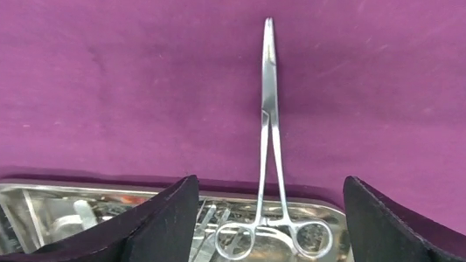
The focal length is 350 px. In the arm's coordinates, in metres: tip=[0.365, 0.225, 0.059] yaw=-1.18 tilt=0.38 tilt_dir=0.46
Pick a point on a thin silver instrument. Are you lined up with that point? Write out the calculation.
Thin silver instrument: pixel (269, 106)
Where the gripper would land: (273, 139)
Error right in the picture ≈ -0.002 m
Error up in the picture ≈ 0.019 m
Picture right, in the arm's axes = (cos(yaw), sin(yaw)) = (cos(-1.18), sin(-1.18)) = (0.381, -0.925)
Picture up, in the arm's axes = (-sin(yaw), cos(yaw)) = (0.925, 0.381)
Move = error right × picture right + error up × picture up = -0.002 × (0.381, -0.925) + 0.019 × (0.925, 0.381) = (0.017, 0.009) m
Target = tip + move = (0.365, 0.225) + (0.017, 0.009) = (0.382, 0.234) m
Length of the move = √(0.017² + 0.009²) = 0.019 m
Lined up (within 0.02 m)? 0.019 < 0.02, so yes
